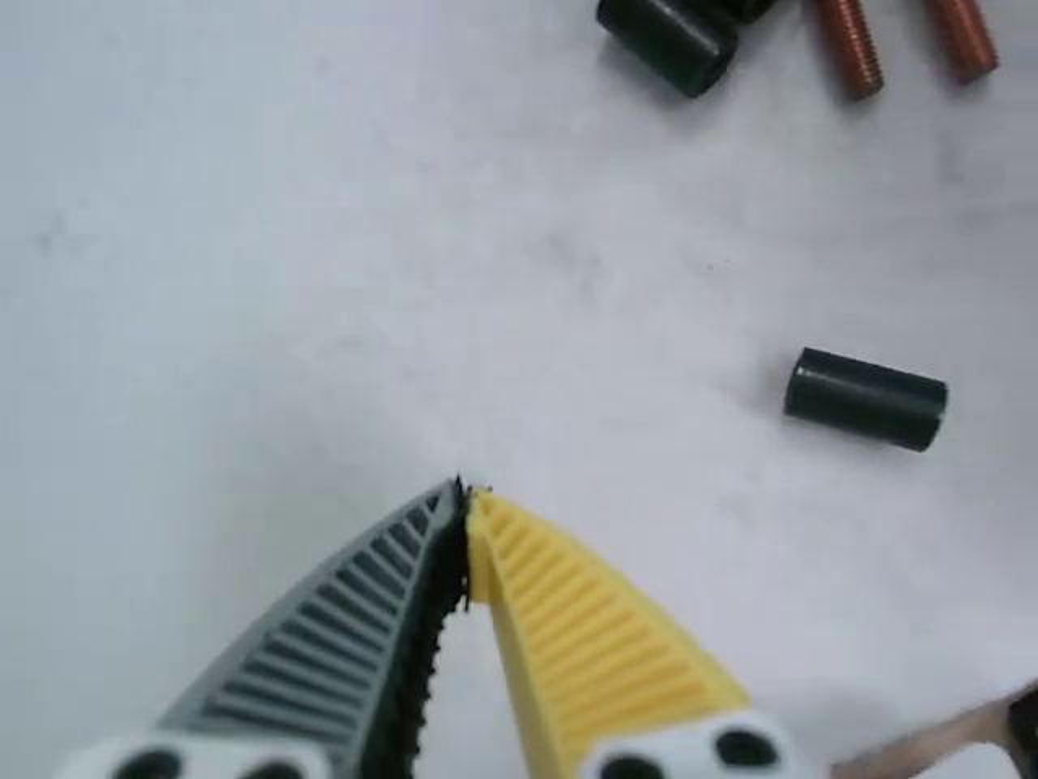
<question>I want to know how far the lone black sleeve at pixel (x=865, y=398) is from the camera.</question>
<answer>~173 mm.</answer>
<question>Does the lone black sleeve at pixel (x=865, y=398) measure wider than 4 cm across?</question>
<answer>Nope.</answer>
